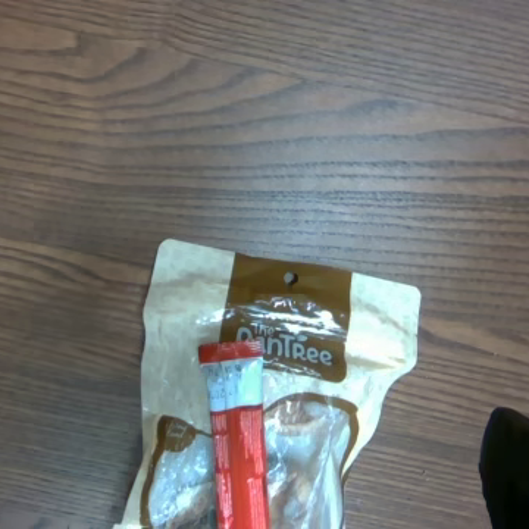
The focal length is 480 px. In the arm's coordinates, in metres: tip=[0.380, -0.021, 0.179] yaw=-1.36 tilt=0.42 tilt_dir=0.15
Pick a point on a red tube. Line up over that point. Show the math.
Red tube: at (232, 360)
Where the gripper would land: (213, 318)
Offset right in the image ≈ 0.010 m
Offset up in the image ≈ -0.022 m
Image right, in the arm's axes = (cos(yaw), sin(yaw)) = (cos(-1.36), sin(-1.36)) = (0.209, -0.978)
Image up, in the arm's axes = (-sin(yaw), cos(yaw)) = (0.978, 0.209)
Move = offset right * image right + offset up * image up = 0.010 * (0.209, -0.978) + (-0.022) * (0.978, 0.209) = (-0.019, -0.014) m
New position = tip + move = (0.380, -0.021) + (-0.019, -0.014) = (0.361, -0.035) m
Length of the move = sqrt((-0.019)^2 + (-0.014)^2) = 0.024 m
Lined up before the move (within 0.02 m)? 0.024 >= 0.02, so no
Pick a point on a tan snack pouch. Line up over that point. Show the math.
Tan snack pouch: at (331, 316)
Where the gripper would land: (213, 318)
Offset right in the image ≈ 0.066 m
Offset up in the image ≈ 0.000 m
Image right, in the arm's axes = (cos(yaw), sin(yaw)) = (cos(-1.36), sin(-1.36)) = (0.209, -0.978)
Image up, in the arm's axes = (-sin(yaw), cos(yaw)) = (0.978, 0.209)
Move = offset right * image right + offset up * image up = 0.066 * (0.209, -0.978) + 0.000 * (0.978, 0.209) = (0.014, -0.065) m
New position = tip + move = (0.380, -0.021) + (0.014, -0.065) = (0.394, -0.086) m
Length of the move = sqrt(0.014^2 + (-0.065)^2) = 0.066 m
Lined up before the move (within 0.02 m)? 0.066 >= 0.02, so no
